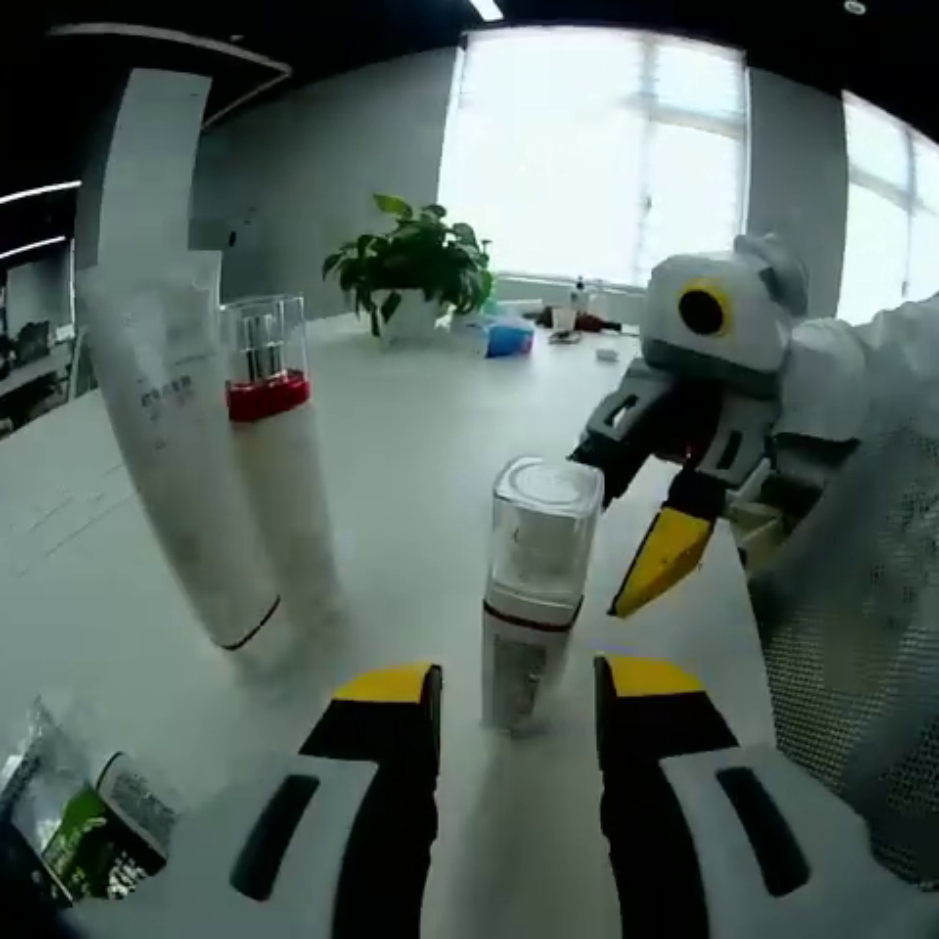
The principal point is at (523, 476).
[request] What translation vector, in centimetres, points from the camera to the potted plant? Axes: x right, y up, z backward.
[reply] (-23.2, 43.7, -78.5)
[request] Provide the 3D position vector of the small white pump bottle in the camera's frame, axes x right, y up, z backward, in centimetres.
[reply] (0.3, -3.7, -10.9)
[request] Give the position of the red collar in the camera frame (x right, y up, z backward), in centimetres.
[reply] (-9.8, 2.9, -14.2)
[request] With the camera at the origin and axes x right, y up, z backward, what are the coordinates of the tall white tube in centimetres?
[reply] (-11.3, 0.0, -10.4)
